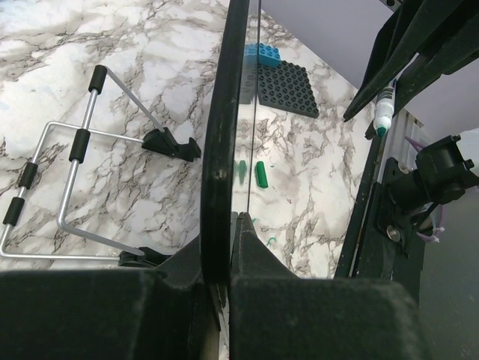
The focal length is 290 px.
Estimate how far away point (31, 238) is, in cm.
27.7
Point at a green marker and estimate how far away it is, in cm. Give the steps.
Pixel: (262, 181)
Endpoints: (259, 161), (263, 188)
Apparent size = sqrt((263 - 259)^2 + (188 - 161)^2) = 27 px
Actual size: about 4.2 cm
Depth = focal length * actual size / apparent size = 290 * 4.2 / 27 = 45.1 cm
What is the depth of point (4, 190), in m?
0.285
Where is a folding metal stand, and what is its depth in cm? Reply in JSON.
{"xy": [159, 140], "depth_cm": 35.5}
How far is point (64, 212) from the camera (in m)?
0.202
